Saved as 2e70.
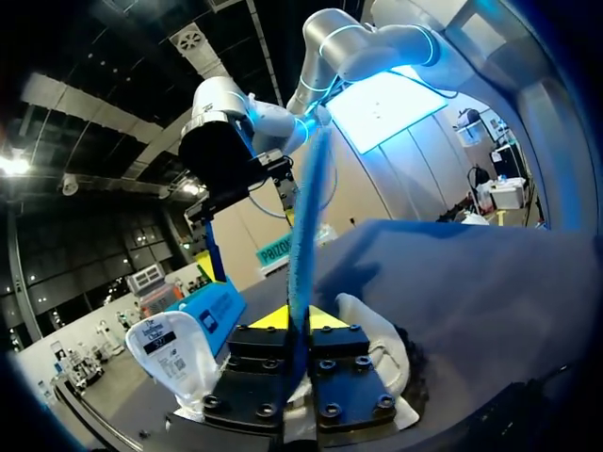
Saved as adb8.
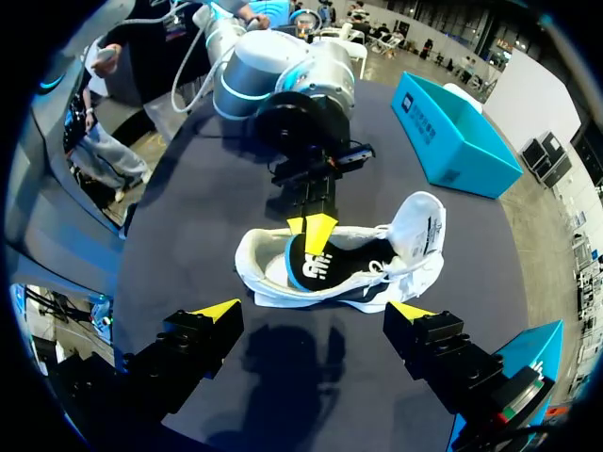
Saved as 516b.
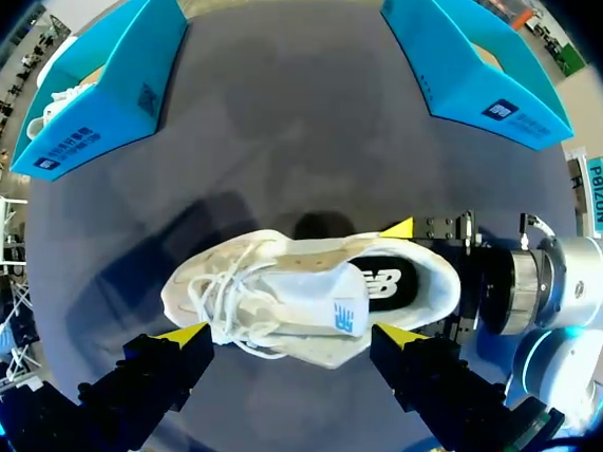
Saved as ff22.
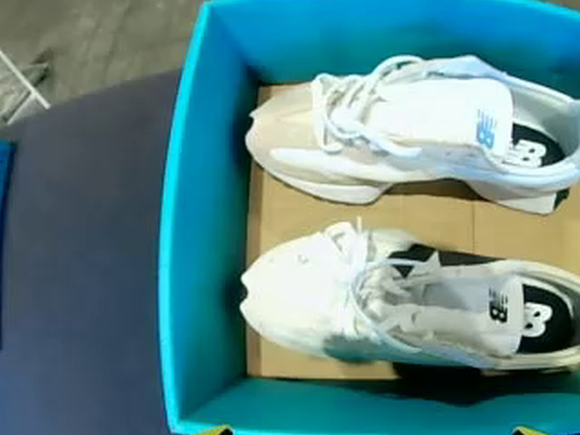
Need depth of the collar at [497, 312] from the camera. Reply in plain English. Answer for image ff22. The depth is 0.2 m.
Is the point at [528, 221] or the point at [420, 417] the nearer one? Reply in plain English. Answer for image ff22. Closer: the point at [420, 417]
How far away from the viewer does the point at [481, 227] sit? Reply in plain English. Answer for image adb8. 0.4 m from the camera.
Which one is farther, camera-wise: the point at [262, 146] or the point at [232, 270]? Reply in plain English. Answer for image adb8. The more distant is the point at [262, 146].
